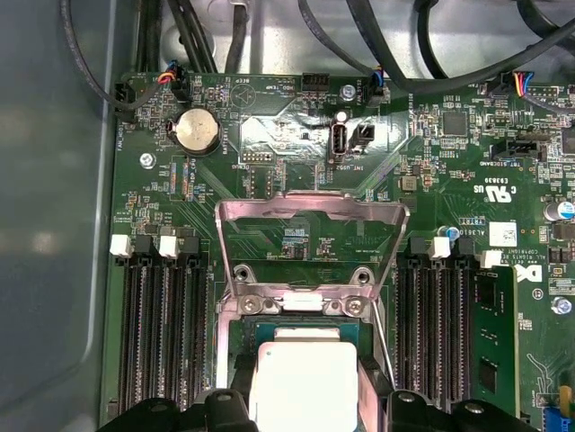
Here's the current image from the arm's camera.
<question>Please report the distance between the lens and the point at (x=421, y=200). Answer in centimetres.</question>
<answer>Approx. 16.8cm</answer>
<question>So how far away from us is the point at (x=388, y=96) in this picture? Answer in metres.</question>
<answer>Approx. 0.172m</answer>
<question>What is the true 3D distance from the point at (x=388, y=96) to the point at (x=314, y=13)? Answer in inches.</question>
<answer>Approx. 2.5in</answer>
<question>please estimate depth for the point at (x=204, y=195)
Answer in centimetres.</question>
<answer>Approx. 16.7cm</answer>
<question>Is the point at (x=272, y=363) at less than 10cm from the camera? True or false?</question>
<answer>False</answer>
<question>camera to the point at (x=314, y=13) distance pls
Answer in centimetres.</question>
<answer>Approx. 18.9cm</answer>
